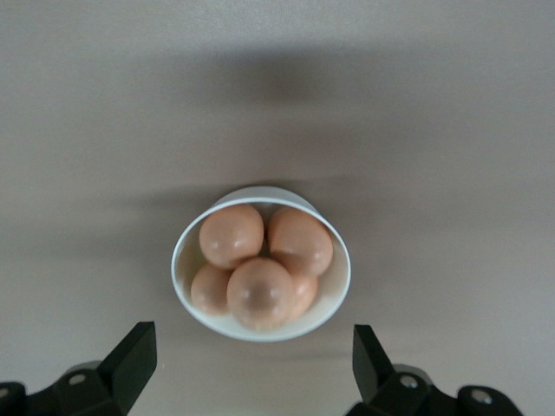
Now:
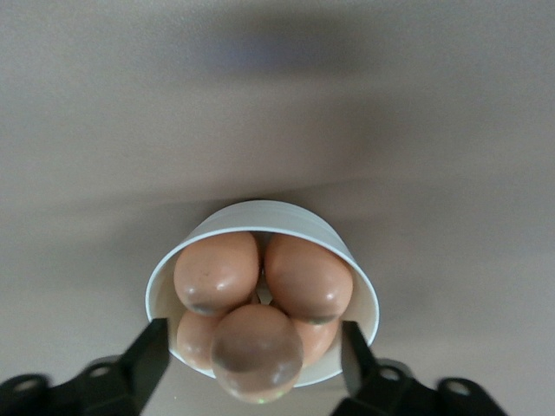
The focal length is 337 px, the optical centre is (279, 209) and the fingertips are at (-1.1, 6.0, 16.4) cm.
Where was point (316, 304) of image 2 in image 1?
[306, 261]
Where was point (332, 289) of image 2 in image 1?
[319, 250]
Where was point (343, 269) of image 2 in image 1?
[327, 237]
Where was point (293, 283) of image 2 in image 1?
[290, 244]
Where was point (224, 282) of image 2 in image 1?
[239, 241]
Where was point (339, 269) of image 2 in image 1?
[324, 235]
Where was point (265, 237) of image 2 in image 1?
[268, 214]
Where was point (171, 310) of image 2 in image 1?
[189, 267]
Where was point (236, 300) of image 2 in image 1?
[246, 255]
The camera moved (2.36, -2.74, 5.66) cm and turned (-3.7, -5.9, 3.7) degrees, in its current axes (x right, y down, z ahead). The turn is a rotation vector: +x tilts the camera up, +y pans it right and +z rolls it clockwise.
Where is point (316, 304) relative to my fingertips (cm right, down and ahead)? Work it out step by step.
Match in image 1: (306, 261)
Lens distortion: small
With the camera's turn undone = (306, 261) rotated by (3.7, 5.9, -3.7) degrees = (344, 236)
Parallax in y = 236 − 304 = -68 px
Pixels from centre = 236 − 209 = 27 px
Depth = (focal length × move down − pixels from centre × move ahead) ÷ parallax = (337 × (-2.74) − 27 × 5.66) ÷ (-68) = (-923.38 − 152.82) ÷ (-68) = -1076.2 ÷ (-68) = 15.8 cm
Right of the camera = (x − centre x) × depth ÷ focal length = (316 − 279) × 15.8 ÷ 337 = 1.7 cm
Down from the camera = (y − centre y) × depth ÷ focal length = (304 − 209) × 15.8 ÷ 337 = 4.5 cm
From the fingertips = (right, down, depth) − fingertips = (1.7, 4.5, 15.8) − (-1.1, 6.0, 16.4) = (2.8, -1.5, -0.6) cm
Is that point where the fingertips would close? maybe
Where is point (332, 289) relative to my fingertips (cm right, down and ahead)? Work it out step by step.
Match in image 1: (319, 250)
Lens distortion: small
With the camera's turn undone = (319, 250) rotated by (3.7, 5.9, -3.7) degrees = (356, 225)
Parallax in y = 225 − 289 = -64 px
Pixels from centre = 225 − 209 = 16 px
Depth = (focal length × move down − pixels from centre × move ahead) ÷ parallax = (337 × (-2.74) − 16 × 5.66) ÷ (-64) = (-923.38 − 90.56) ÷ (-64) = -1013.94 ÷ (-64) = 15.8 cm
Right of the camera = (x − centre x) × depth ÷ focal length = (332 − 279) × 15.8 ÷ 337 = 2.5 cm
Down from the camera = (y − centre y) × depth ÷ focal length = (289 − 209) × 15.8 ÷ 337 = 3.8 cm
From the fingertips = (right, down, depth) − fingertips = (2.5, 3.8, 15.8) − (-1.1, 6.0, 16.4) = (3.6, -2.2, -0.6) cm
Is that point where the fingertips would close? no
